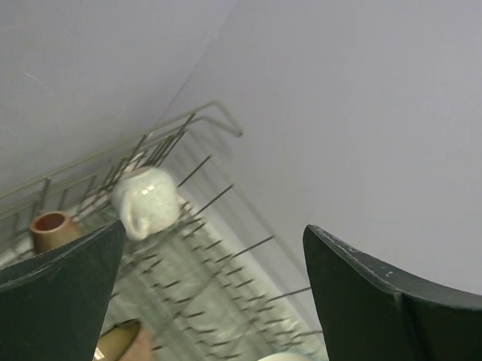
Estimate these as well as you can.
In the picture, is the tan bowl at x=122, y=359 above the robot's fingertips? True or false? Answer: False.
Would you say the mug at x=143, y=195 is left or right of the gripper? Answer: Left.
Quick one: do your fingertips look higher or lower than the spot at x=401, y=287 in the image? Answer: Higher.
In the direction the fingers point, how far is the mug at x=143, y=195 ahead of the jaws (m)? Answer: ~0.202 m.
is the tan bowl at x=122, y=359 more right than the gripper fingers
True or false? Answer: False.
